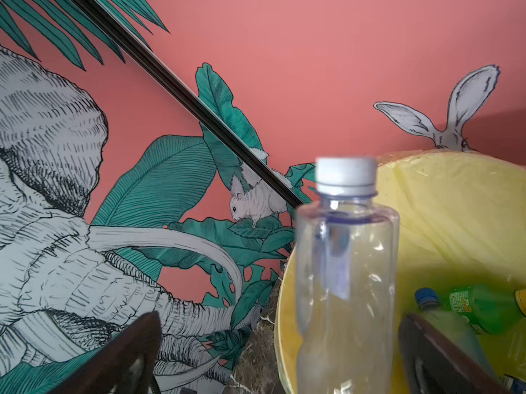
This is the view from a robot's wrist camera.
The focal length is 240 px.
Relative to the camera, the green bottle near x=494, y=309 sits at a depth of 0.301 m.
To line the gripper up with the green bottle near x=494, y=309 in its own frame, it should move 0.270 m right and 0.176 m down.
